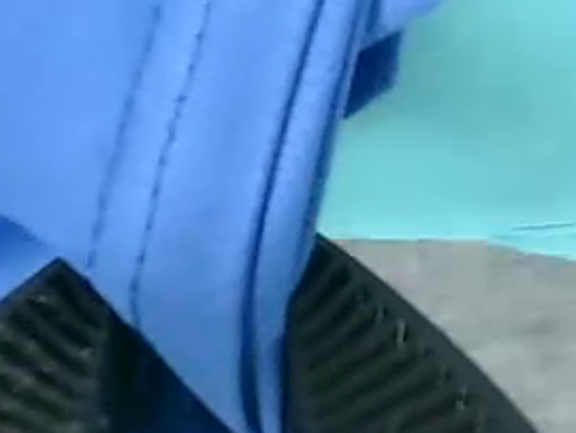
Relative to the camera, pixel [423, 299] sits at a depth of 27.1 cm.
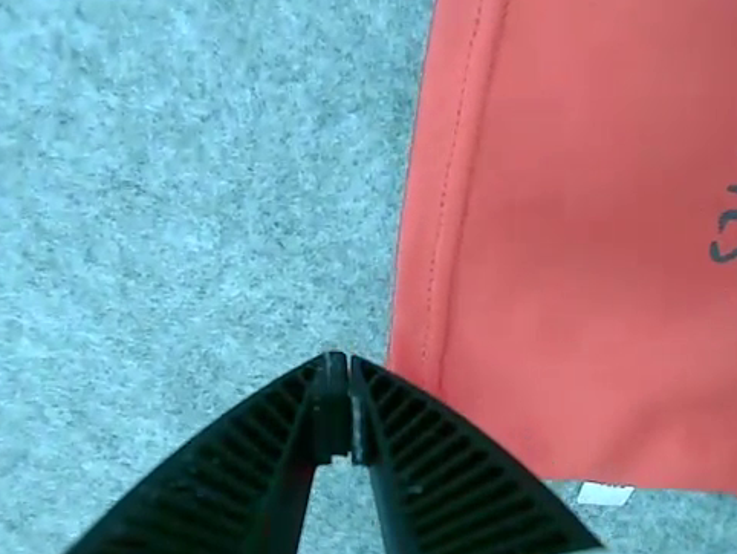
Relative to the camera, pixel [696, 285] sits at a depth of 18.0 cm.
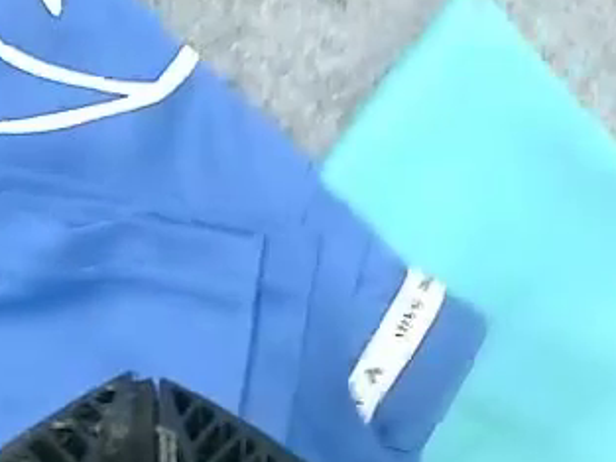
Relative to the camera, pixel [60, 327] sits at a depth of 22.5 cm.
